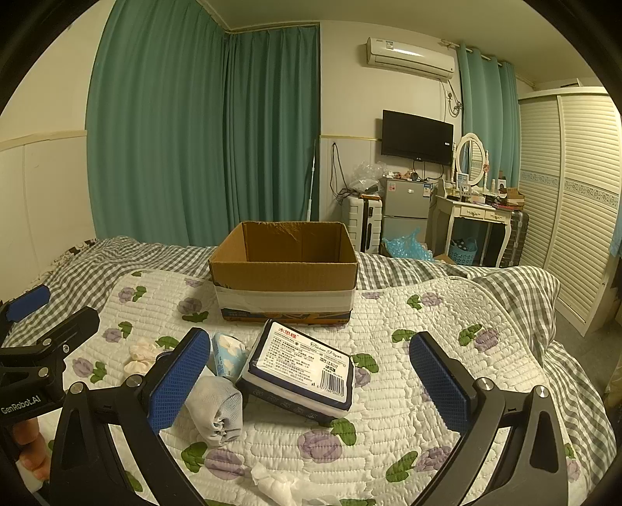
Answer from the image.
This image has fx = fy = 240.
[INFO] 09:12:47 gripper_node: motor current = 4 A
Give me the range from the camera to the spot at (430,89). Measure in meters. -> 1.64 metres
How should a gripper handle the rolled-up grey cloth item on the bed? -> Close the jaws gently around the bundled fabric and lift it slowly so it doesn't unroll.
Find which of the spot at (245,375) and the cardboard box at (286,284) lies farther from the camera. -> the cardboard box at (286,284)
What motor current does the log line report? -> The log line reports a motor current of 4 A.
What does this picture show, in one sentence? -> Gripper jaws reach over a bed with a floral quilt, where an open brown carton and several small items lie, in a bedroom with teal curtains and a wall-mounted TV.
Looking at this photo, is the spot at (264,63) farther from the camera than the spot at (324,336)? (Y/N) -> Y
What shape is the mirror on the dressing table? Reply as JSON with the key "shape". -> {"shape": "oval"}
